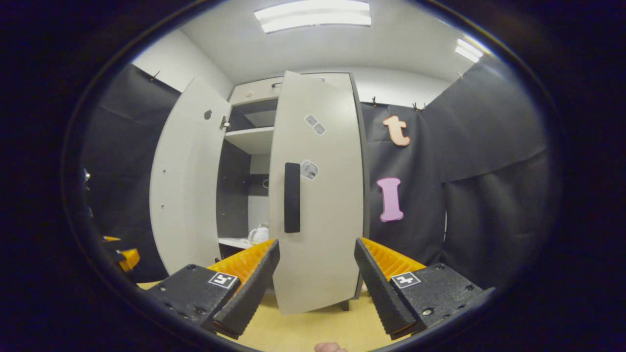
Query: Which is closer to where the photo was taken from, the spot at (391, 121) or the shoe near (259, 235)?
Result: The shoe near (259, 235) is in front.
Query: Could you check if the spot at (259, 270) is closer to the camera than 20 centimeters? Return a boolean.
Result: true
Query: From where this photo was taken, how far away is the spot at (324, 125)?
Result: It's about 41.3 centimeters away.
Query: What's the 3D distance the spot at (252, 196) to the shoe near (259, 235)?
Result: I get 34.5 centimeters.
